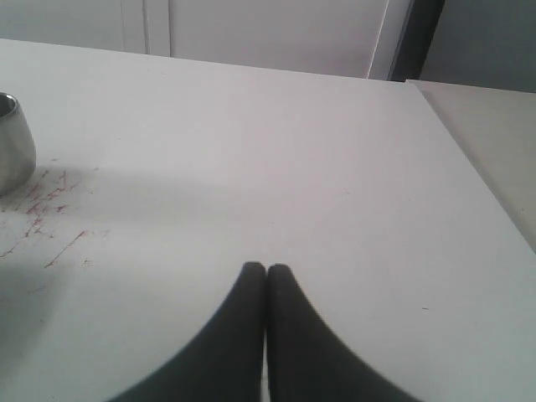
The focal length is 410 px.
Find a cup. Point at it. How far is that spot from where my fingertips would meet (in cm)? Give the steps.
Where the fingertips would meet: pixel (264, 292), depth ≈ 12.0 cm
Cup: pixel (12, 142), depth ≈ 36.6 cm
Ahead = object depth − fingertip depth = 36.6 − 12.0 = 24.6 cm
Right of the fingertips ≈ -22.2 cm
Down from the fingertips ≈ -6.7 cm
Straight-line distance = √(ahead² + right² + down²) = √(24.6² + (-22.2)² + (-6.7)²) = 33.8 cm
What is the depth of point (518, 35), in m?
1.04
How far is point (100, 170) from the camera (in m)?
0.44
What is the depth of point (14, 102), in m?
0.38
